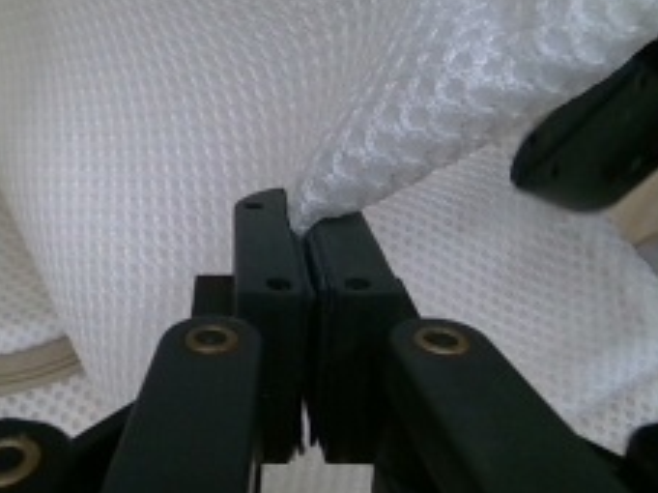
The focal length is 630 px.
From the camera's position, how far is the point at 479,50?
9.3 cm

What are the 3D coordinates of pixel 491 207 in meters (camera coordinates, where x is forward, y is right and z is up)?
(0.186, 0.045, 0.011)

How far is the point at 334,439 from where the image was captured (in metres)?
0.08

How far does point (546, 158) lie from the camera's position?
16.8cm

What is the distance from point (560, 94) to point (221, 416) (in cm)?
6.7

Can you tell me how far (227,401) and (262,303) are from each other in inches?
0.76

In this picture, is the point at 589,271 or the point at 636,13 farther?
the point at 589,271

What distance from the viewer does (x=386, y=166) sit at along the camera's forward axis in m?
0.10

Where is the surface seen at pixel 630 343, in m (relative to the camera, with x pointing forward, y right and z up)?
(0.187, 0.083, -0.027)

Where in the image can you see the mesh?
[444,114]

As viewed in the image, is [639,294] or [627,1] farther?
[639,294]

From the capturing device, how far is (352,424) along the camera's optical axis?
0.268 feet

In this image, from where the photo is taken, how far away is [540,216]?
18.9 cm

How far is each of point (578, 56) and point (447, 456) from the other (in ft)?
0.20

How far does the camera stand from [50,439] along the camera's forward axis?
5.9 cm

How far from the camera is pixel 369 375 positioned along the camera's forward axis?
0.264 feet

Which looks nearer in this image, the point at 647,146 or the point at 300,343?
the point at 300,343

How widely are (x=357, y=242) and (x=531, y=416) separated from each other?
0.04m
